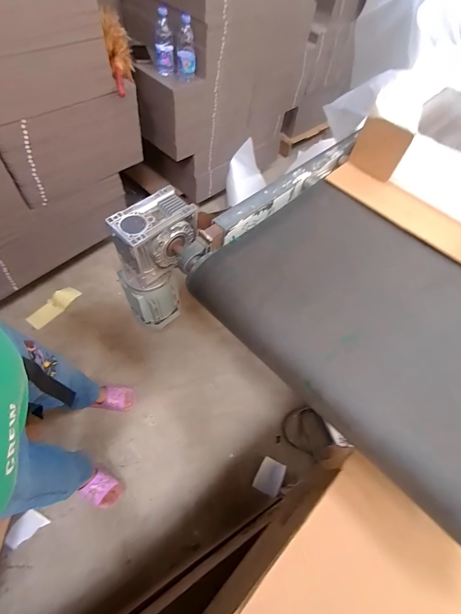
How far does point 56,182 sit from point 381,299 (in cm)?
126.5

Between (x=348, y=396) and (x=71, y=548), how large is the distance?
3.637 feet

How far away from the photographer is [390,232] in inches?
32.43

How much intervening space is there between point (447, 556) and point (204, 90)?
76.76 inches

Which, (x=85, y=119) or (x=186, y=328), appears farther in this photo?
(x=186, y=328)

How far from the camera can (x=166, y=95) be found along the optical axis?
4.257ft

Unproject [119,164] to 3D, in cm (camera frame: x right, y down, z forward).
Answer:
(-50.9, -65.1, 132.9)

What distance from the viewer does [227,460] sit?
1.19 metres

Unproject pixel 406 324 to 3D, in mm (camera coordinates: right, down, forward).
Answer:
(425, 45, 683)

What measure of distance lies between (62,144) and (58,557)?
1.47 meters

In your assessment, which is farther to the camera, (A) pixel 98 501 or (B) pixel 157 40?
(B) pixel 157 40

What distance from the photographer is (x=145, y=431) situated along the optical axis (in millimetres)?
1190

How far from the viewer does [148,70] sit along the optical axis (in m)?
1.28

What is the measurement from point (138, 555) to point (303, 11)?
8.300 feet

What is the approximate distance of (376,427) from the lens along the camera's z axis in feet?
1.72

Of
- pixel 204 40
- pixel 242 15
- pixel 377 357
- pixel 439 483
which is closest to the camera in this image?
pixel 439 483

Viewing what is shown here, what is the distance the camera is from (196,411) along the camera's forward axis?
124.4 centimetres

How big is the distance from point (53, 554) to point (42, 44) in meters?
1.62

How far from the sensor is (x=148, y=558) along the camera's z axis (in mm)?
1006

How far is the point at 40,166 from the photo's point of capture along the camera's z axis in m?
1.08

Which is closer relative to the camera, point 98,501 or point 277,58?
point 98,501

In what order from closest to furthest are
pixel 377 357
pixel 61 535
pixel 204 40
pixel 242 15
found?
pixel 377 357 < pixel 61 535 < pixel 204 40 < pixel 242 15

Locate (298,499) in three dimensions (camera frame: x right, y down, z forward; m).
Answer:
(0.181, 0.516, 0.743)
